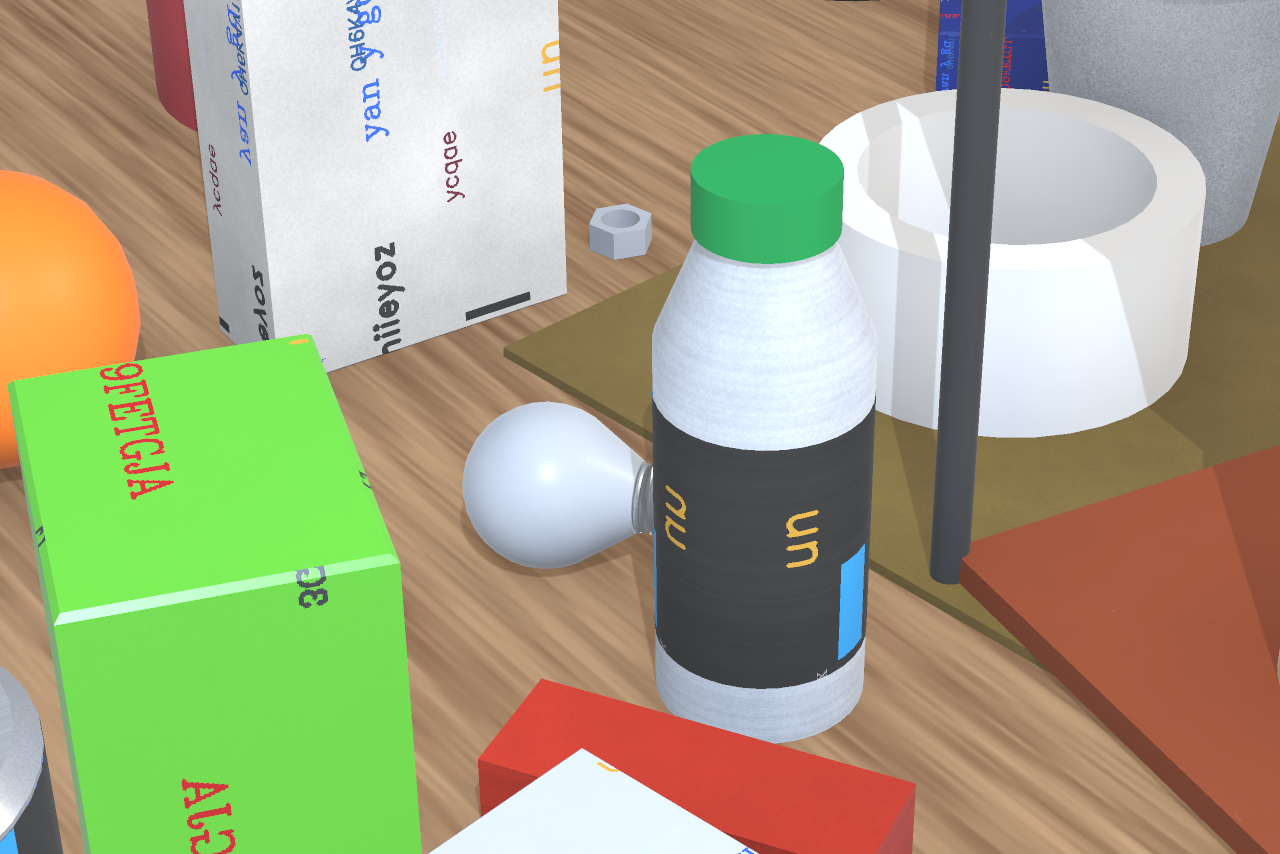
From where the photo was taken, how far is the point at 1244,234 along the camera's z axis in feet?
2.469

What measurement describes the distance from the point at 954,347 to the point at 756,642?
8.0 cm

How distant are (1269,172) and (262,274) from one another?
0.302 m

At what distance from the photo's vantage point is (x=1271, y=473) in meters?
0.638

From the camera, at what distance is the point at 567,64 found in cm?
85.9

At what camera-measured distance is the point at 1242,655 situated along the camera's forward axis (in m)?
0.579

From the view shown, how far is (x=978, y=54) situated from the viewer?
54.2cm

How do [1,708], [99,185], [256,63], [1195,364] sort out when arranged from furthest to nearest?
1. [99,185]
2. [1195,364]
3. [256,63]
4. [1,708]

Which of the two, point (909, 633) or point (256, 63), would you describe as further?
point (256, 63)

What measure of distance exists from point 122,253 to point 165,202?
0.418 ft

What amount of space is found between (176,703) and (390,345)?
17.22 inches

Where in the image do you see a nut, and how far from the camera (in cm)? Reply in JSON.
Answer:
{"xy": [620, 231], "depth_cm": 74.7}

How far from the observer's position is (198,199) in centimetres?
78.4

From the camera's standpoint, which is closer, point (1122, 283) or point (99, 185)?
point (1122, 283)

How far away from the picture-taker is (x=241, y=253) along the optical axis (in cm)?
68.8

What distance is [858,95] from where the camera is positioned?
32.97 inches

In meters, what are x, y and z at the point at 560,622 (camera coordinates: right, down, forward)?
(-0.018, 0.045, 0.608)

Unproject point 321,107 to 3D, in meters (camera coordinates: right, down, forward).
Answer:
(-0.079, -0.079, 0.661)
